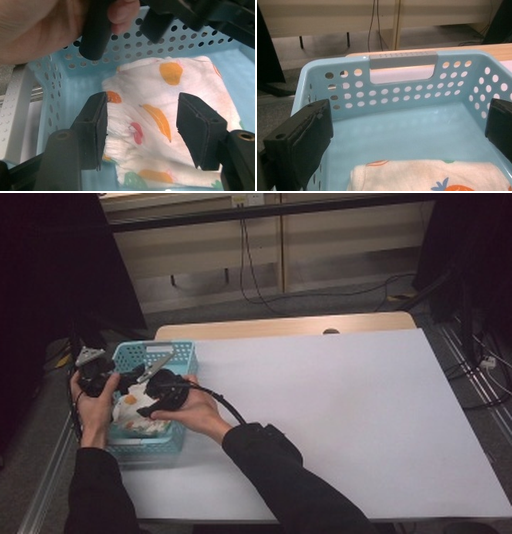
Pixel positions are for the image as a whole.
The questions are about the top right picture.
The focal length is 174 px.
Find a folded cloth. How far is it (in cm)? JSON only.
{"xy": [428, 175], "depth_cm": 16.7}
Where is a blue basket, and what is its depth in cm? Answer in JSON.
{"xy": [403, 63], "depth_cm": 19.8}
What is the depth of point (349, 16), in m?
1.207
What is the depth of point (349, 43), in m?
1.603
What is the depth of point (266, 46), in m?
0.892
